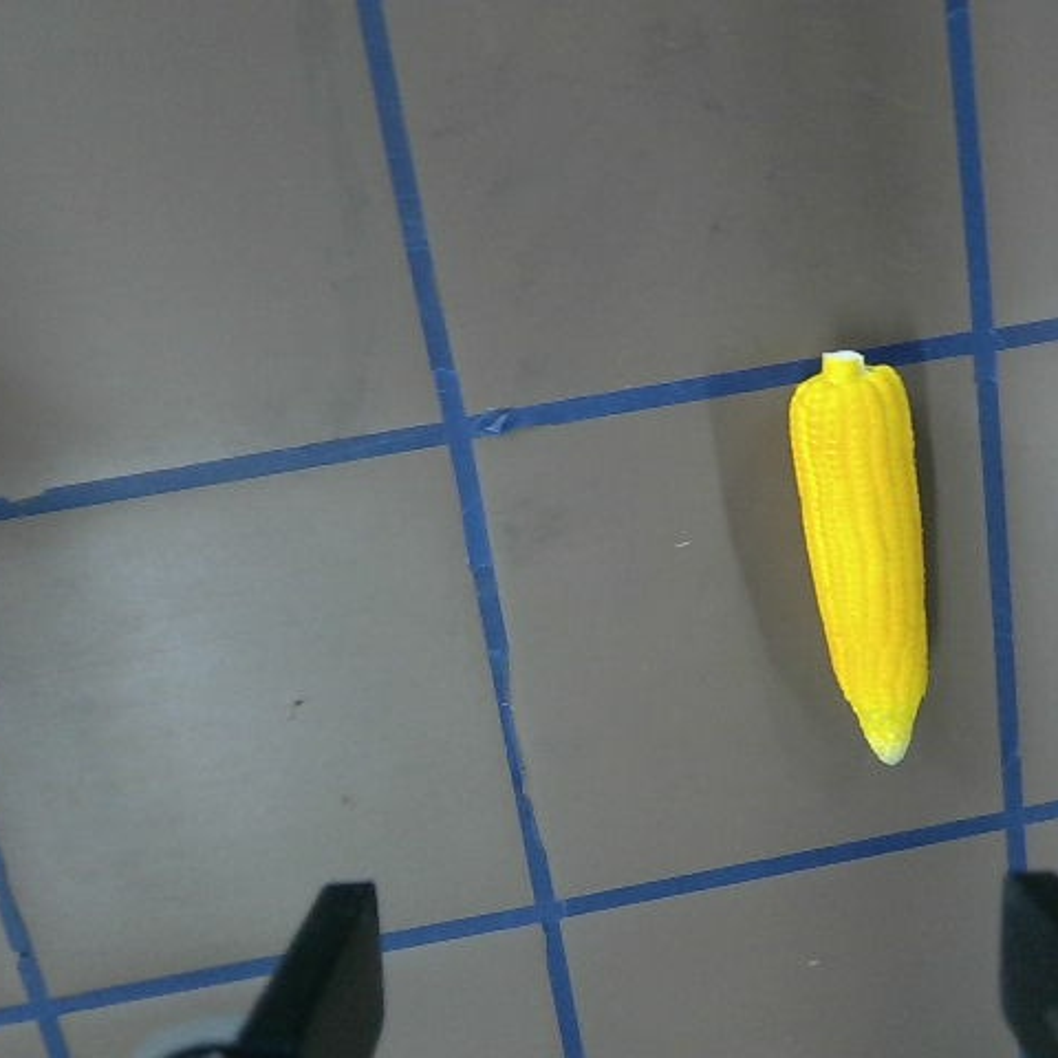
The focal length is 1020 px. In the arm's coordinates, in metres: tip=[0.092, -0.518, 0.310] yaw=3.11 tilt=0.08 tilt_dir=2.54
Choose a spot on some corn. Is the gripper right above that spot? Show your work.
Corn: pixel (851, 419)
Going straight down, the gripper lands at: (597, 564)
Error right in the picture ≈ 0.101 m
Error up in the picture ≈ 0.064 m
Picture right, in the arm's axes = (cos(yaw), sin(yaw)) = (cos(3.11), sin(3.11)) = (-1.000, 0.032)
Picture up, in the arm's axes = (-sin(yaw), cos(yaw)) = (-0.032, -1.000)
Move = error right × picture right + error up × picture up = 0.101 × (-1.000, 0.032) + 0.064 × (-0.032, -1.000) = (-0.103, -0.061) m
Target = tip + move = (0.092, -0.518) + (-0.103, -0.061) = (-0.011, -0.579) m
Distance to move = √((-0.103)² + (-0.061)²) = 0.120 m
Lined up (within 0.02 m)? 0.120 ≥ 0.02, so no
